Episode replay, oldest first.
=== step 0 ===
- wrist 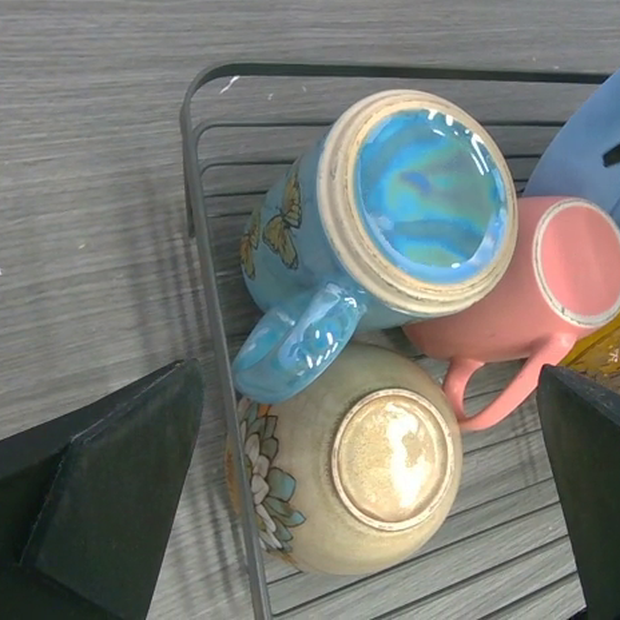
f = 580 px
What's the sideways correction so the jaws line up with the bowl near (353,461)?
Left by 0.7 centimetres.

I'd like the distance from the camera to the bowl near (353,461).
23.4 centimetres.

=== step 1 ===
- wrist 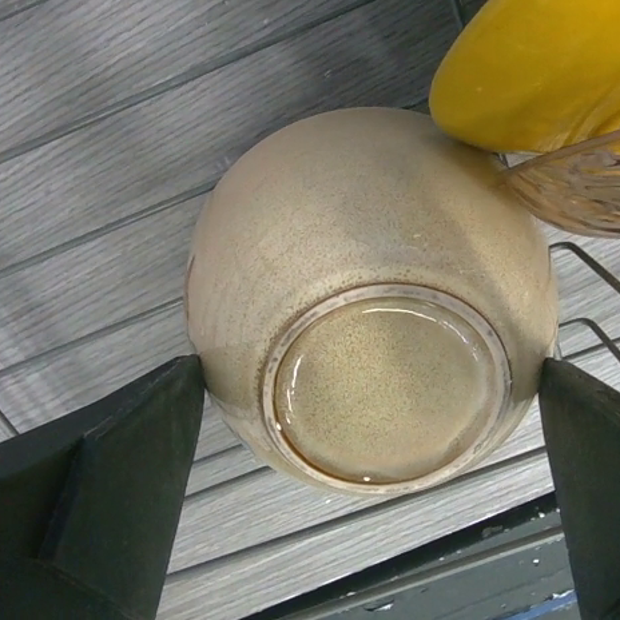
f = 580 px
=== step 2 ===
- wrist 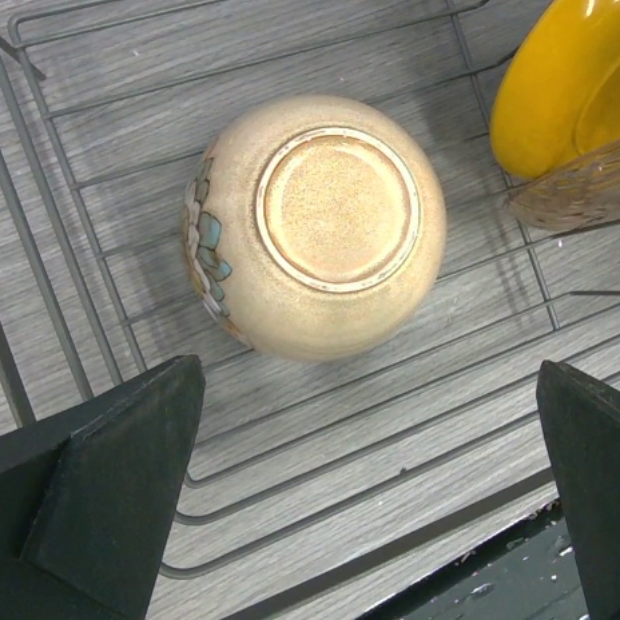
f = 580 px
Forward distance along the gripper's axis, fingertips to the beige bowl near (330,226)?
6.8 centimetres.

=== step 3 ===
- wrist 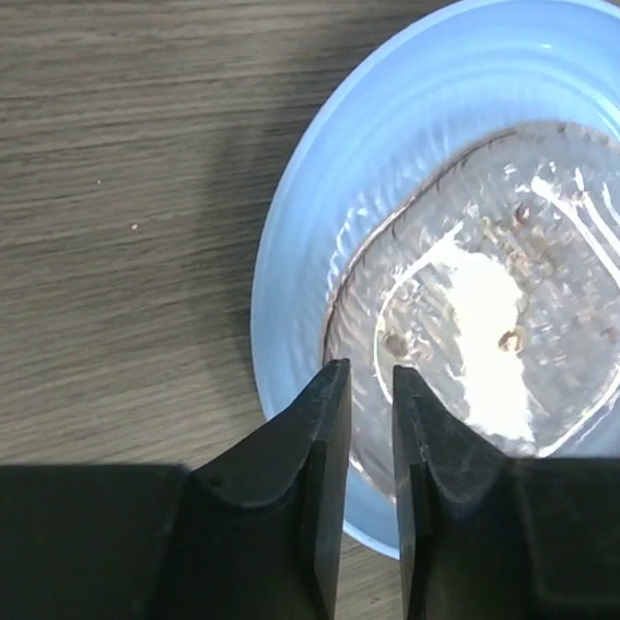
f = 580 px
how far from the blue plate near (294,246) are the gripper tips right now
4.3 centimetres.

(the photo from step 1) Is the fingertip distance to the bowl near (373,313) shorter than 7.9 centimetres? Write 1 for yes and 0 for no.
1

